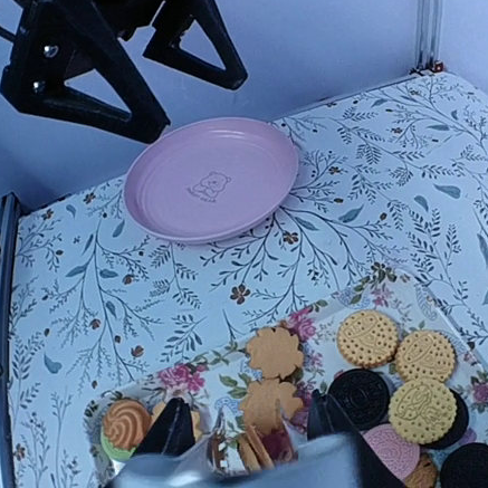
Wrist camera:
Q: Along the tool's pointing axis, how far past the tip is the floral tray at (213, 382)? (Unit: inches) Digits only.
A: 5
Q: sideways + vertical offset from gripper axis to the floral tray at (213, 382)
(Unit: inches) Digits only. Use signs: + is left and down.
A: 1, 6
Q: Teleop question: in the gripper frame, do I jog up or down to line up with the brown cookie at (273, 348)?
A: down
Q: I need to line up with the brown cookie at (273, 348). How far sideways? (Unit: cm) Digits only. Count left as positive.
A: -2
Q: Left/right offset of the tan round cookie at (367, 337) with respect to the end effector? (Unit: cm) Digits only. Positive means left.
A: -9
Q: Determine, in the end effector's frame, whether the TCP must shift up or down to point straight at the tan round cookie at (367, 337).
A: down
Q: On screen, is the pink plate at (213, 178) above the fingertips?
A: yes
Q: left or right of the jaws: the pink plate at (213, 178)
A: left
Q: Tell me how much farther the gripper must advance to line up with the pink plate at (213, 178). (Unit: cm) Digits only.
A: 35
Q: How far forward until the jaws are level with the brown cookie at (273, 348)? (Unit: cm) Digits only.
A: 14
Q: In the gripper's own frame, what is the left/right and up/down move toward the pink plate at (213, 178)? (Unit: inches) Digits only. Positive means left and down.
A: 1, 2
